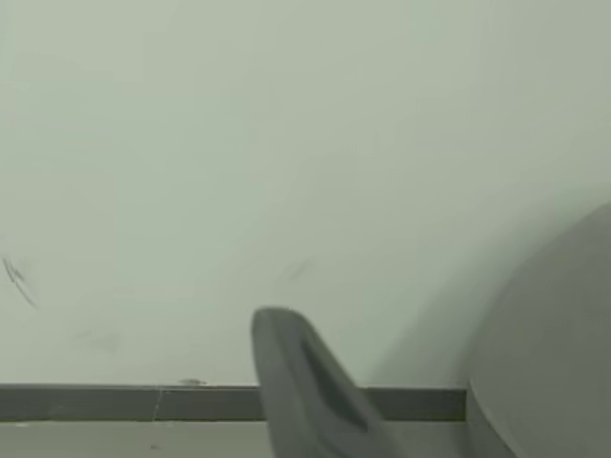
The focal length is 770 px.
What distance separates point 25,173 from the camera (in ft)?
1.853

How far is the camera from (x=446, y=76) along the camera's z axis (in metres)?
0.641

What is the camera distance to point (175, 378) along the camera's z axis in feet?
2.422

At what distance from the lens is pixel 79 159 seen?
1.884ft

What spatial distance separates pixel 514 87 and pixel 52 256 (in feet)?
1.295

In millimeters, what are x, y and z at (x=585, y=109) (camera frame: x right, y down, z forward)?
(225, -99, 704)

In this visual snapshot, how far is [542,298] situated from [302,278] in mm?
195

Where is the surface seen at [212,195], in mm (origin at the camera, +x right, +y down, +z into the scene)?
(-74, -27, 634)

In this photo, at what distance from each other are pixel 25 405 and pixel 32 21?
37.1 cm

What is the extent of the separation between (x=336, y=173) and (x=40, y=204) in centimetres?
24.4

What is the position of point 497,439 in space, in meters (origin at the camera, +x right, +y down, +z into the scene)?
(0.165, 0.188, 0.740)

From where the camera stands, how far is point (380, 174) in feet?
2.217

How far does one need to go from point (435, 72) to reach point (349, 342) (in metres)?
0.280

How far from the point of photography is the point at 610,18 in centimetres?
65.9

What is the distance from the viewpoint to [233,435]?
77.0 cm

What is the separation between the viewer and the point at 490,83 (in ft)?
2.160

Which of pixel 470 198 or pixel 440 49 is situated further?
pixel 470 198

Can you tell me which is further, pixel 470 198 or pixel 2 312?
pixel 470 198

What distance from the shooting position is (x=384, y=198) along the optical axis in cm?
69.3

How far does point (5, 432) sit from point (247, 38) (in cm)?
41.8
